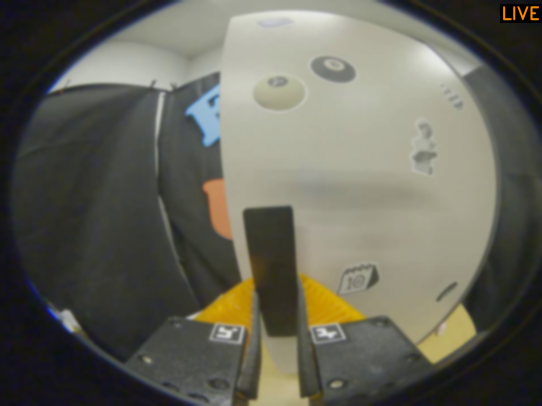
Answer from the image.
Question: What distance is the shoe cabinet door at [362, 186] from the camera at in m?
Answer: Roughly 0.139 metres.

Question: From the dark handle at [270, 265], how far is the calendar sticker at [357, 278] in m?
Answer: ~0.094 metres

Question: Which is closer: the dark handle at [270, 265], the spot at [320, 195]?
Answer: I'd say the dark handle at [270, 265].

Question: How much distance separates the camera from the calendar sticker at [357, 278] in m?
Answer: Approximately 0.148 metres.

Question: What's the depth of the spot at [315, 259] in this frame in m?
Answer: Roughly 0.148 metres.

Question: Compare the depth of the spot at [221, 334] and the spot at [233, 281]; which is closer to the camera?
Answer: Pretty sure it's the spot at [221, 334].

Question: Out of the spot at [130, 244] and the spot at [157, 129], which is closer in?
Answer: The spot at [130, 244], it seems.

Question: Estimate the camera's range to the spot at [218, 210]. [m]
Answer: About 0.892 metres from the camera.

